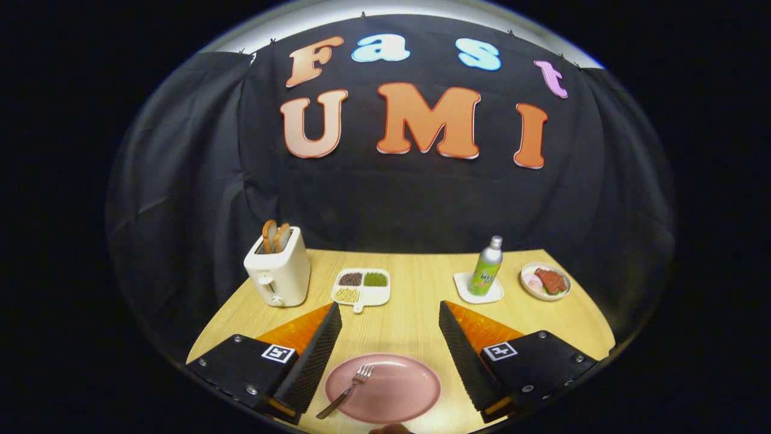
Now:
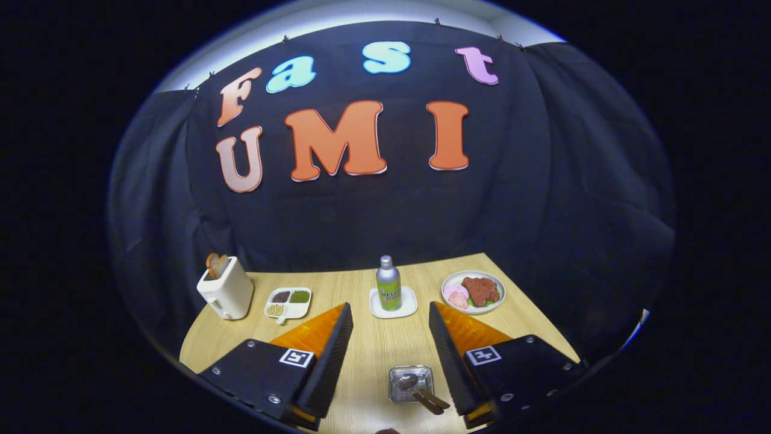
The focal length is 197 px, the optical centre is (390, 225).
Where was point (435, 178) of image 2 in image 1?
[514, 173]
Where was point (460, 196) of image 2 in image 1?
[532, 193]
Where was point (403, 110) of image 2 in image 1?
[496, 104]
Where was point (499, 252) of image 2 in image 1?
[550, 251]
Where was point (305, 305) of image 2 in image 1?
[385, 289]
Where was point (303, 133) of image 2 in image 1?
[398, 105]
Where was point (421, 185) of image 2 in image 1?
[501, 177]
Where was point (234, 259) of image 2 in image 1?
[296, 230]
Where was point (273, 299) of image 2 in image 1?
[341, 281]
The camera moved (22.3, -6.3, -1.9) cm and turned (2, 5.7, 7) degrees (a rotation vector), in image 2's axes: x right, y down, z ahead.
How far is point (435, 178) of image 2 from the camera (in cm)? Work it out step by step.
Match in image 1: (514, 173)
Lens distortion: too large to triangulate
Depth by eye: about 68.9 cm
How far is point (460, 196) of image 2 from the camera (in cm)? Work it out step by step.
Match in image 1: (532, 193)
Lens distortion: too large to triangulate
Depth by eye: about 72.4 cm
